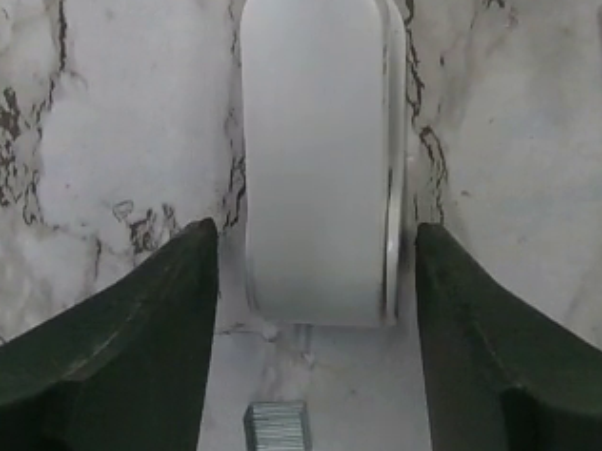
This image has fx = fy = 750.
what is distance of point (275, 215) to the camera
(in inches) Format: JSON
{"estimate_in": 4.9}
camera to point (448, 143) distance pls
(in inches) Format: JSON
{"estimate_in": 5.9}
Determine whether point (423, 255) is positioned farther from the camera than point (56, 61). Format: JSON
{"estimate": false}
